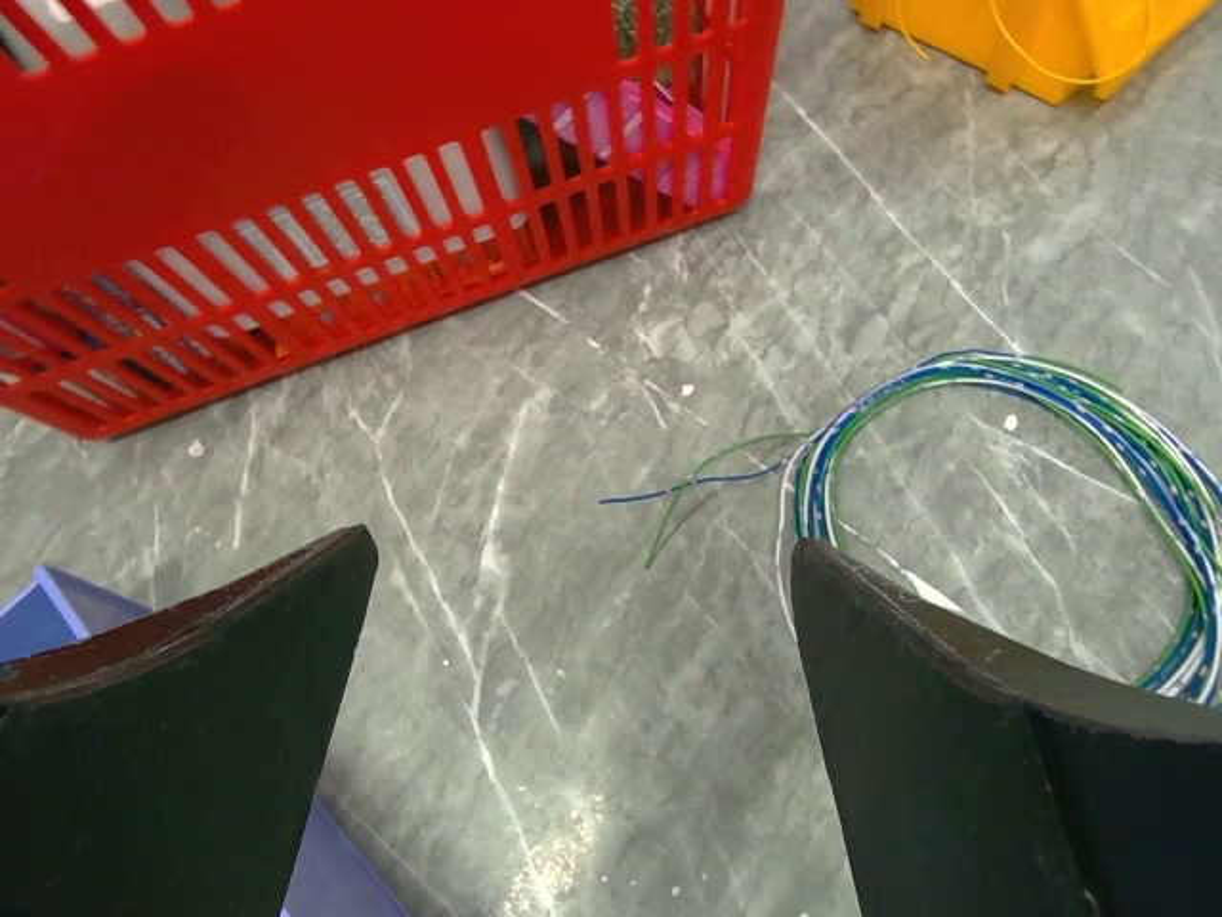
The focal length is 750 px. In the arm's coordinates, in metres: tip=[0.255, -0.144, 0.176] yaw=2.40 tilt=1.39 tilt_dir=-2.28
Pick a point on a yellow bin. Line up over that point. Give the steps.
Yellow bin: pixel (1051, 48)
Going straight down, the gripper lands at: (667, 713)
Gap right in the image ≈ 0.208 m
Gap up in the image ≈ 0.309 m
Image right, in the arm's axes = (cos(yaw), sin(yaw)) = (cos(2.40), sin(2.40)) = (-0.737, 0.675)
Image up, in the arm's axes = (-sin(yaw), cos(yaw)) = (-0.675, -0.737)
Move = gap right × image right + gap up × image up = 0.208 × (-0.737, 0.675) + 0.309 × (-0.675, -0.737) = (-0.362, -0.087) m
New position = tip + move = (0.255, -0.144) + (-0.362, -0.087) = (-0.107, -0.231) m
Length of the move = √((-0.362)² + (-0.087)²) = 0.372 m
Lined up already (within 0.02 m)? 0.372 ≥ 0.02, so no
